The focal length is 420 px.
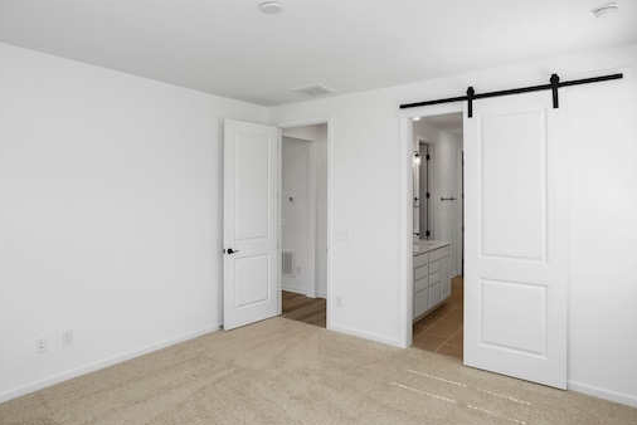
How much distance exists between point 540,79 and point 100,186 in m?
3.68

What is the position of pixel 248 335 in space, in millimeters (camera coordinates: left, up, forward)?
(724, -1262, 4419)

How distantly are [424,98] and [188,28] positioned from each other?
7.38 feet

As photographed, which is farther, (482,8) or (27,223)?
(27,223)

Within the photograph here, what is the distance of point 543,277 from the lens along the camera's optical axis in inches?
131

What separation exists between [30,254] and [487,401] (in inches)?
137

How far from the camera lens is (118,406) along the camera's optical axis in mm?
2922

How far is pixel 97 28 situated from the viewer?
266 cm

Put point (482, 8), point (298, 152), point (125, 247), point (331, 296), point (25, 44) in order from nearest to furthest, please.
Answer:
point (482, 8)
point (25, 44)
point (125, 247)
point (331, 296)
point (298, 152)

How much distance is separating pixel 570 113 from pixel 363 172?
1.87 metres

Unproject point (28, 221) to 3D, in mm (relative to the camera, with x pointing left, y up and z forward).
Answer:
(2146, -67, 3079)

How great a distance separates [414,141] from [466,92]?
94.2 inches

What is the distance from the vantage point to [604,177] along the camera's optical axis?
10.2 ft

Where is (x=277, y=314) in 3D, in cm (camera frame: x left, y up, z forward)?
(50, -123, 516)

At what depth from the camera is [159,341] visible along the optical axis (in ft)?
13.2

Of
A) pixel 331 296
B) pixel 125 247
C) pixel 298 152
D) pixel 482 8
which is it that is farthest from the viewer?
pixel 298 152

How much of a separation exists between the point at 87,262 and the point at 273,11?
8.23ft

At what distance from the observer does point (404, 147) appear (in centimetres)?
410

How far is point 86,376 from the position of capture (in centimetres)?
340

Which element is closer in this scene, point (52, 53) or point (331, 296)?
point (52, 53)

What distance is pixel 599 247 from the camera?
3.14m

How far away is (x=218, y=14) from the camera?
8.07 feet

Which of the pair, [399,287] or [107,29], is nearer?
[107,29]
